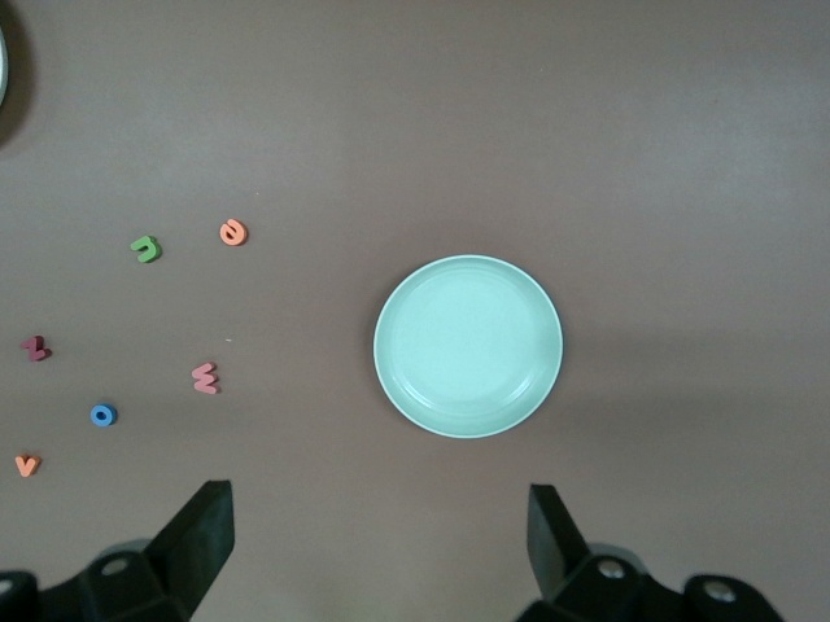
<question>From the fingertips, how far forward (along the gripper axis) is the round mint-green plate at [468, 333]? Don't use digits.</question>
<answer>thirty-eight centimetres</answer>
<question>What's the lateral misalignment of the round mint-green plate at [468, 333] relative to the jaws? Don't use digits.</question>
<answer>seven centimetres to the right</answer>
